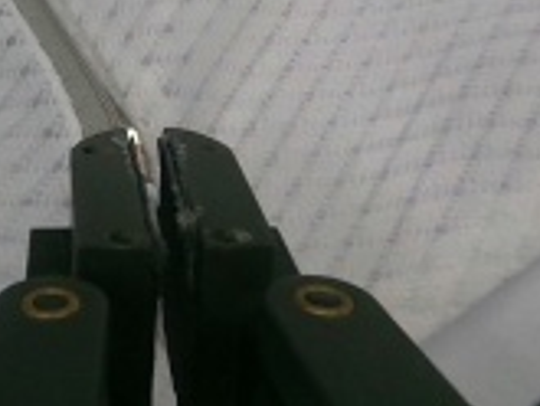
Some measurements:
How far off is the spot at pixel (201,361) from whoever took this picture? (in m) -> 0.077 m
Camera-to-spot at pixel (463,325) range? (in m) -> 0.132 m
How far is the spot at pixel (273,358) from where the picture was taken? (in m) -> 0.069 m
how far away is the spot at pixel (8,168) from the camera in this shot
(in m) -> 0.139 m
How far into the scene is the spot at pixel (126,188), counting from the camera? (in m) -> 0.087 m
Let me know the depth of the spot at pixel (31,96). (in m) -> 0.147 m
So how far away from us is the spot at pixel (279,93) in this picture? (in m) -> 0.150 m
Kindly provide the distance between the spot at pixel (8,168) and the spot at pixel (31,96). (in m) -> 0.018 m
